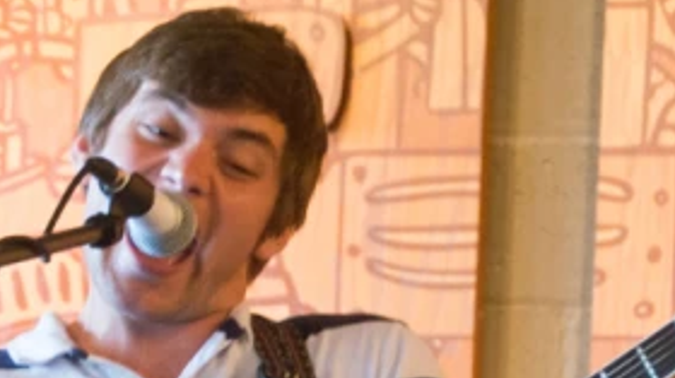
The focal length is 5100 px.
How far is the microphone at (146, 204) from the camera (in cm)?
391.4
